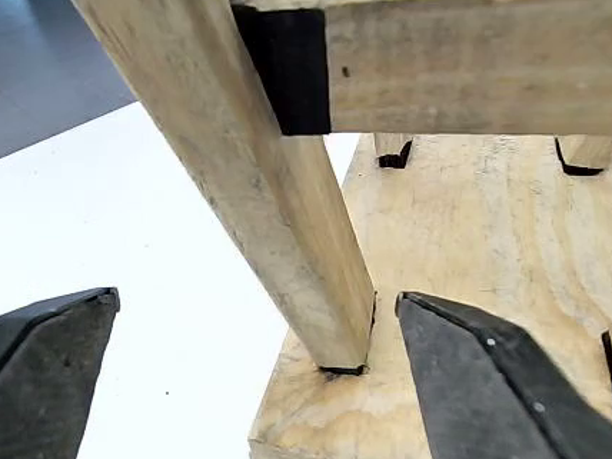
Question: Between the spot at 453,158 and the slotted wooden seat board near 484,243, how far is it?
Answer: Close to 2.8 inches.

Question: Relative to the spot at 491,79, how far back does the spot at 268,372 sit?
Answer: Around 3.9 inches, I think.

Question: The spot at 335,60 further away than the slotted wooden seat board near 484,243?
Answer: No

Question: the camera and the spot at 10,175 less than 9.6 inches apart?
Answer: No

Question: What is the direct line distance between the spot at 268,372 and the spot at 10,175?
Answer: I'd say 12.2 inches.

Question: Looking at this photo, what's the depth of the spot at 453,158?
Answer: Roughly 9.8 inches.

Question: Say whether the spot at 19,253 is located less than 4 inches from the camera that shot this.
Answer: No

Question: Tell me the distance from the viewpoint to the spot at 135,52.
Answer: It's roughly 2.8 inches from the lens.

